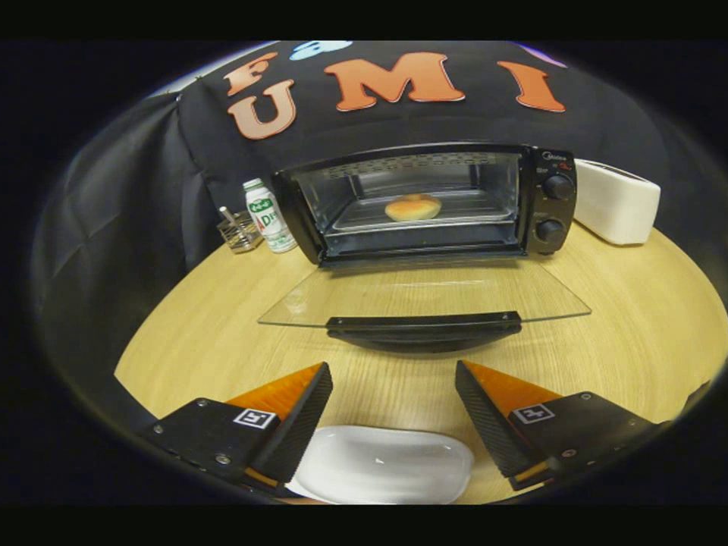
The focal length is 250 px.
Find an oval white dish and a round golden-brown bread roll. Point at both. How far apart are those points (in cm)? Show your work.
Oval white dish: at (384, 464), depth ≈ 14.1 cm
Round golden-brown bread roll: at (412, 207), depth ≈ 30.8 cm
Difference across the image ≈ 27.4 cm
Depth difference = 30.8 - 14.1 = 16.7 cm
Straight-line distance = sqrt(difference across the image^2 + depth difference^2) = sqrt(27.4^2 + 16.7^2) = 32.1 cm
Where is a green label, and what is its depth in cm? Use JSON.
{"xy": [262, 205], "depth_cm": 40.7}
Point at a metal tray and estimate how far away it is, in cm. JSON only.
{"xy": [483, 216], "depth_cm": 28.1}
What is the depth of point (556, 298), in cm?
23.8
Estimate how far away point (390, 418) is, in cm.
17.7
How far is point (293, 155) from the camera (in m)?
0.62
